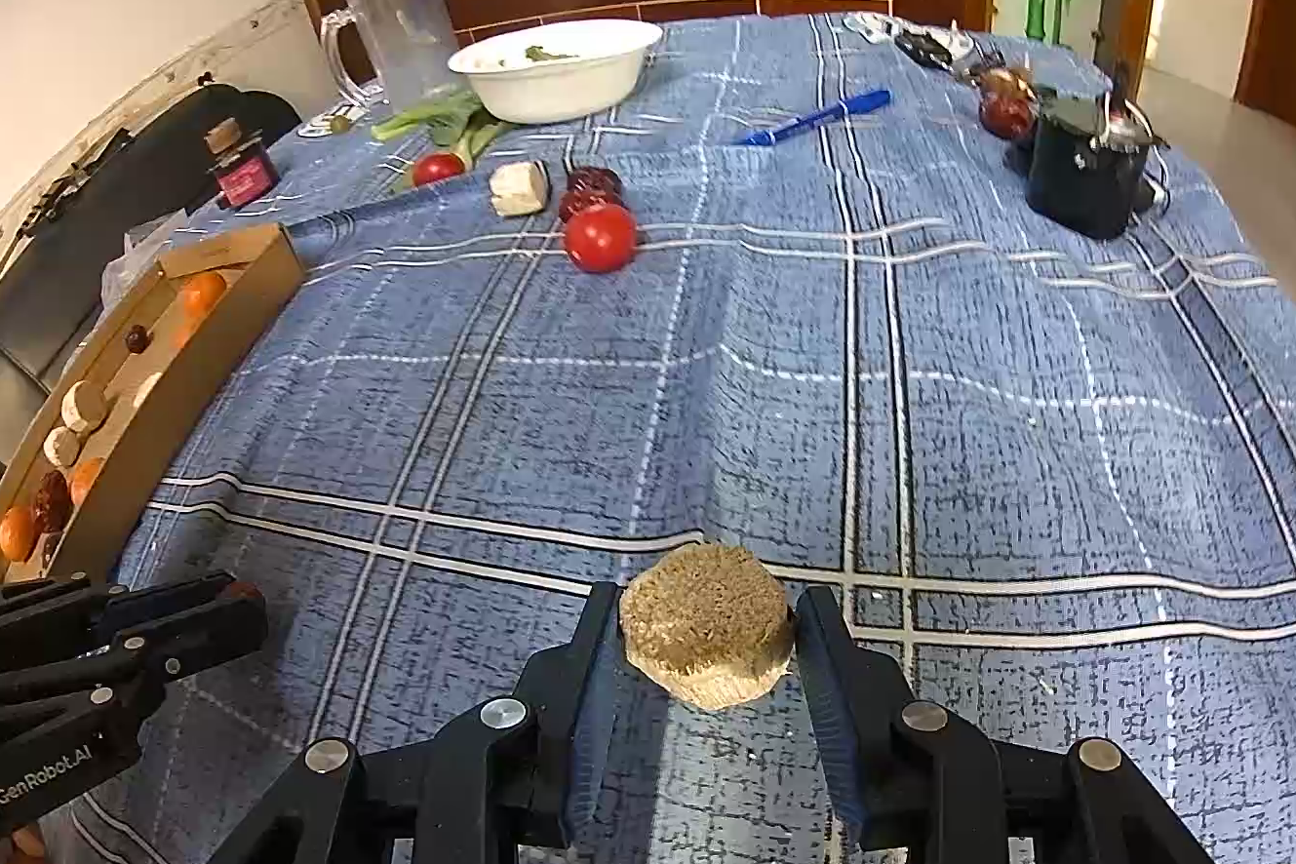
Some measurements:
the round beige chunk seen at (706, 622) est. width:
3.1 centimeters
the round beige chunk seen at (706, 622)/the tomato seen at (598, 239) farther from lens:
The tomato
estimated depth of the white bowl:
32.0 centimeters
